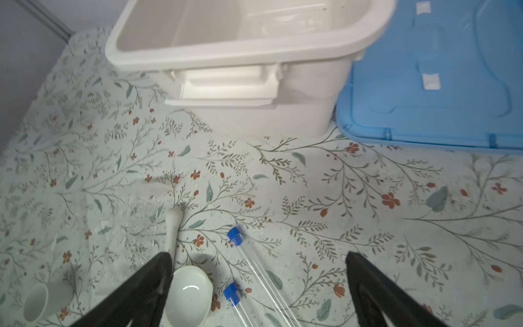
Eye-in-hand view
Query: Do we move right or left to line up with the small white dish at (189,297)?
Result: left
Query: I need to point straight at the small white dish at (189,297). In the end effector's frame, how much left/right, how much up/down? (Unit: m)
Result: left 0.089 m, then down 0.169 m
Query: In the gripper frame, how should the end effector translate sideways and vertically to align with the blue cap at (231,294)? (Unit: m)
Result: left 0.032 m, then down 0.145 m
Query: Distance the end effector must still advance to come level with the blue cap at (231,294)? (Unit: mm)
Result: 65 mm
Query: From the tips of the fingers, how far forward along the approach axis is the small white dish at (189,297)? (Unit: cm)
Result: 7.5 cm
